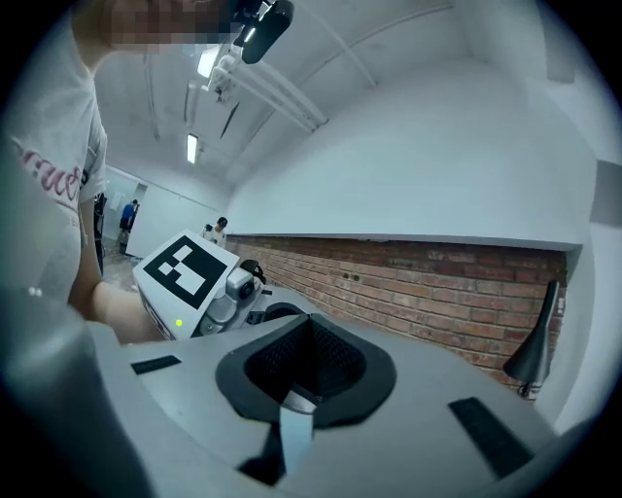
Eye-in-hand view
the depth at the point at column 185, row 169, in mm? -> 3441 mm, roughly.
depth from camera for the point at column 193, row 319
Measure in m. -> It's about 0.082 m away.
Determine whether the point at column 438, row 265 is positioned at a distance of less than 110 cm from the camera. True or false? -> true
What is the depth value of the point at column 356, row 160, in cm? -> That's 100.9 cm.
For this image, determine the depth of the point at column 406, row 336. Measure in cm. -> It's roughly 55.3 cm from the lens.
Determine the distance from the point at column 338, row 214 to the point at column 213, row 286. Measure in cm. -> 94.2 cm or so.
